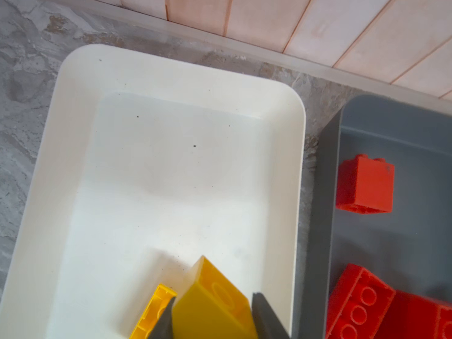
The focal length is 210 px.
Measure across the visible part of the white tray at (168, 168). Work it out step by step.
True size ≈ 18.5 cm
Opposite edges: (27, 201), (295, 259)
Apparent size = √((295 − 27)² + (259 − 201)²) = 274 px
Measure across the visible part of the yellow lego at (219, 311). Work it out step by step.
True size ≈ 3.3 cm
Opposite edges: (172, 311), (250, 311)
Apparent size = 250 − 172 = 78 px
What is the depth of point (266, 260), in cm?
18.0
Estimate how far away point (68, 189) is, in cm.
16.5
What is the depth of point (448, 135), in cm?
19.8
